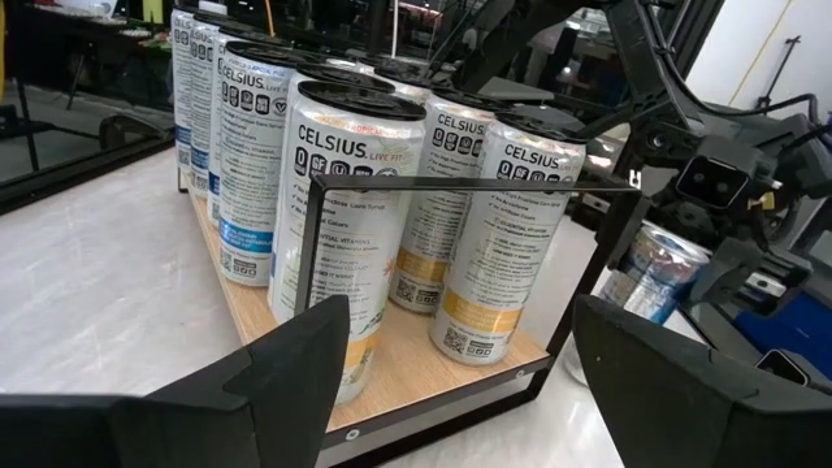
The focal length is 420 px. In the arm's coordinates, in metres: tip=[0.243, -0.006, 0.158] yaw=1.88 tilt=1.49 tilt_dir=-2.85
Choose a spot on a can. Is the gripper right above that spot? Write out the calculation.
Can: pixel (529, 151)
Spot straight below the gripper: below the picture
Offset right in the picture ≈ 0.041 m
Offset up in the picture ≈ 0.121 m
Picture right, in the arm's axes = (cos(yaw), sin(yaw)) = (cos(1.88), sin(1.88)) = (-0.304, 0.953)
Picture up, in the arm's axes = (-sin(yaw), cos(yaw)) = (-0.953, -0.304)
Move = offset right · picture right + offset up · picture up = 0.041 · (-0.304, 0.953) + 0.121 · (-0.953, -0.304) = (-0.128, 0.002) m
Target = tip + move = (0.243, -0.006) + (-0.128, 0.002) = (0.115, -0.004) m
Distance to move = √((-0.128)² + 0.002²) = 0.128 m
Lined up (within 0.02 m)? 0.128 ≥ 0.02, so no
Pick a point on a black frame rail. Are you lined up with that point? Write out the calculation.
Black frame rail: pixel (628, 209)
Spot straight below the gripper: below the picture
Offset right in the picture ≈ 0.117 m
Offset up in the picture ≈ 0.144 m
Picture right, in the arm's axes = (cos(yaw), sin(yaw)) = (cos(1.88), sin(1.88)) = (-0.304, 0.953)
Picture up, in the arm's axes = (-sin(yaw), cos(yaw)) = (-0.953, -0.304)
Move = offset right · picture right + offset up · picture up = 0.117 · (-0.304, 0.953) + 0.144 · (-0.953, -0.304) = (-0.173, 0.068) m
Target = tip + move = (0.243, -0.006) + (-0.173, 0.068) = (0.070, 0.062) m
Distance to move = √((-0.173)² + 0.068²) = 0.186 m
Lined up (within 0.02 m)? 0.186 ≥ 0.02, so no
